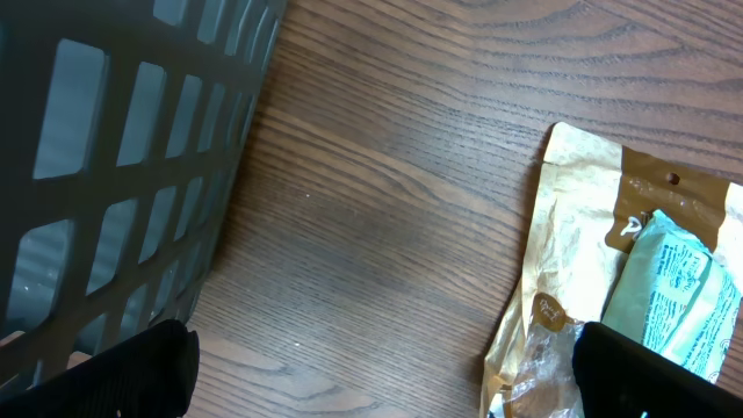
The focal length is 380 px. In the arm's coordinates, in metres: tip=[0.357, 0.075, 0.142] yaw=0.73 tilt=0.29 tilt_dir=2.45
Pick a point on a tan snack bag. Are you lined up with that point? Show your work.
Tan snack bag: pixel (607, 184)
Spot straight below the gripper: (382, 224)
Gap right in the image ≈ 0.129 m
Gap up in the image ≈ 0.029 m
Image right, in the arm's axes = (cos(yaw), sin(yaw)) = (cos(0.73), sin(0.73)) = (0.745, 0.667)
Image up, in the arm's axes = (-sin(yaw), cos(yaw)) = (-0.667, 0.745)
Move = gap right * image right + gap up * image up = 0.129 * (0.745, 0.667) + 0.029 * (-0.667, 0.745) = (0.077, 0.108) m
Target = tip + move = (0.357, 0.075) + (0.077, 0.108) = (0.434, 0.183) m
Distance to move = sqrt(0.077^2 + 0.108^2) = 0.133 m
Lined up (within 0.02 m)? 0.133 >= 0.02, so no
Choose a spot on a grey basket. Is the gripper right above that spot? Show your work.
Grey basket: pixel (153, 158)
Spot straight below the gripper: (382, 224)
Gap right in the image ≈ -0.075 m
Gap up in the image ≈ 0.044 m
Image right, in the arm's axes = (cos(yaw), sin(yaw)) = (cos(0.73), sin(0.73)) = (0.745, 0.667)
Image up, in the arm's axes = (-sin(yaw), cos(yaw)) = (-0.667, 0.745)
Move = gap right * image right + gap up * image up = -0.075 * (0.745, 0.667) + 0.044 * (-0.667, 0.745) = (-0.085, -0.017) m
Target = tip + move = (0.357, 0.075) + (-0.085, -0.017) = (0.272, 0.058) m
Distance to move = sqrt((-0.085)^2 + (-0.017)^2) = 0.087 m
Lined up (within 0.02 m)? 0.087 >= 0.02, so no
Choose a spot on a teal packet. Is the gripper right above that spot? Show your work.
Teal packet: pixel (671, 309)
Spot straight below the gripper: (382, 224)
Gap right in the image ≈ 0.151 m
Gap up in the image ≈ -0.032 m
Image right, in the arm's axes = (cos(yaw), sin(yaw)) = (cos(0.73), sin(0.73)) = (0.745, 0.667)
Image up, in the arm's axes = (-sin(yaw), cos(yaw)) = (-0.667, 0.745)
Move = gap right * image right + gap up * image up = 0.151 * (0.745, 0.667) + (-0.032) * (-0.667, 0.745) = (0.134, 0.077) m
Target = tip + move = (0.357, 0.075) + (0.134, 0.077) = (0.491, 0.152) m
Distance to move = sqrt(0.134^2 + 0.077^2) = 0.155 m
Lined up (within 0.02 m)? 0.155 >= 0.02, so no
